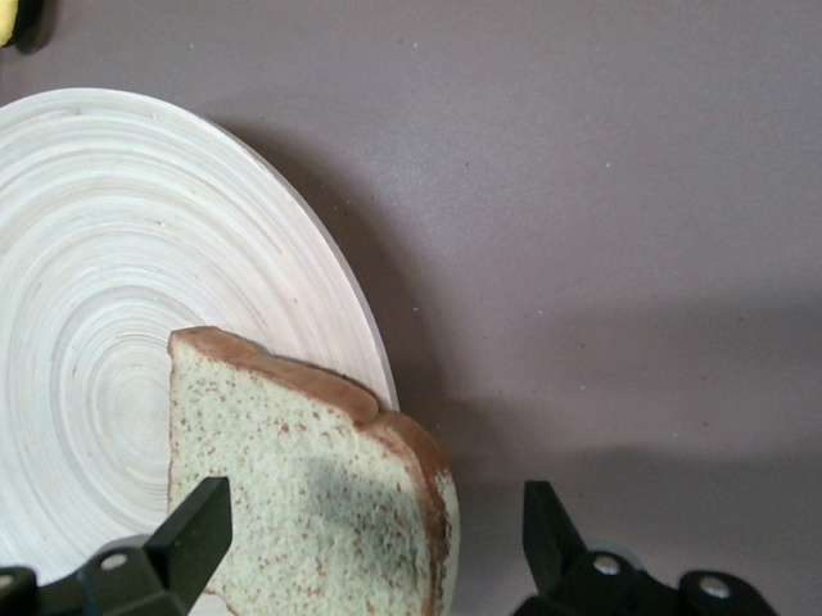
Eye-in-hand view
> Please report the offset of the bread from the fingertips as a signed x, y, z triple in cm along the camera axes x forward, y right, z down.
(0.9, -2.6, 0.8)
